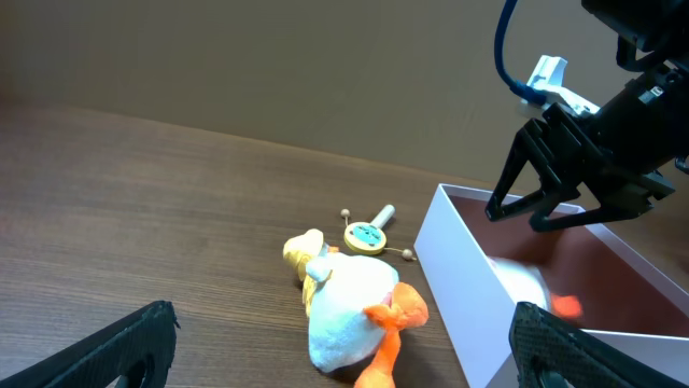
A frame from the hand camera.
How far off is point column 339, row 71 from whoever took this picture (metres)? Approximately 0.550 m.
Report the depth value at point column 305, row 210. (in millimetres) Around 448 mm.
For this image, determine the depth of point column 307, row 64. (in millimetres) 542 mm, roughly.
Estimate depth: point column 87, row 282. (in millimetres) That's 284 mm.
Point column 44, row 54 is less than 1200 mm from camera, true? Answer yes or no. Yes
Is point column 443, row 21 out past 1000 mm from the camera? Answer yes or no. No
